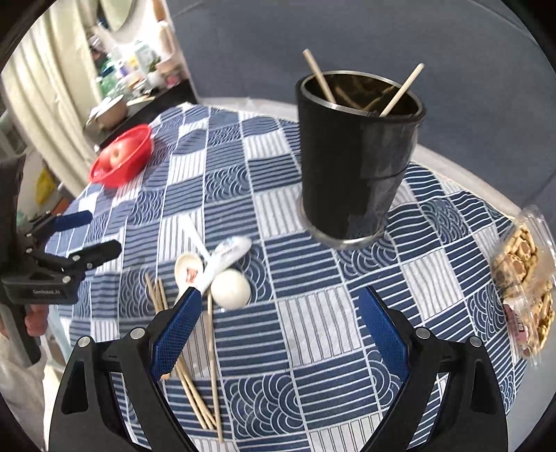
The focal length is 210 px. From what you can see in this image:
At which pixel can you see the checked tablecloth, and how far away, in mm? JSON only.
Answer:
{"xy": [313, 330], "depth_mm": 195}

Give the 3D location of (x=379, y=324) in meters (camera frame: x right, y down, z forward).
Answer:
(0.047, 0.043, 0.085)

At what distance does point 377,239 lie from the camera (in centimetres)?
23.6

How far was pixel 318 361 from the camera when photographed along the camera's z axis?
0.582 ft

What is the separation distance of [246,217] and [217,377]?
196mm

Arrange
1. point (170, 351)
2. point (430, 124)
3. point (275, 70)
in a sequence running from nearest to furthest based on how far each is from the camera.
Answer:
point (170, 351)
point (430, 124)
point (275, 70)

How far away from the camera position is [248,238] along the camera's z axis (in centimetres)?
25.0

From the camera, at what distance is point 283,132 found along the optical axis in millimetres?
367

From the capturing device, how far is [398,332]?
70 millimetres

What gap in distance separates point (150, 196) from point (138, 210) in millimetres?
34

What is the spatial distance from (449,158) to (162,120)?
69.7 centimetres

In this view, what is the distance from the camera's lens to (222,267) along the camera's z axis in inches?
8.81

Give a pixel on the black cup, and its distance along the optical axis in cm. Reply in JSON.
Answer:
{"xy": [357, 155], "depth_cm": 13.4}

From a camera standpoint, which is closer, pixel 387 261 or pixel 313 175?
pixel 313 175

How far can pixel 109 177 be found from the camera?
312 millimetres

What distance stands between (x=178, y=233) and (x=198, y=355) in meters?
0.166

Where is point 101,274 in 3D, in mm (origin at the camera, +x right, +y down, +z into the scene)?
(-284, 70, 256)

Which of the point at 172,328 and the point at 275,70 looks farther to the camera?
the point at 275,70

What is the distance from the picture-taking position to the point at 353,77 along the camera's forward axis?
0.157 m
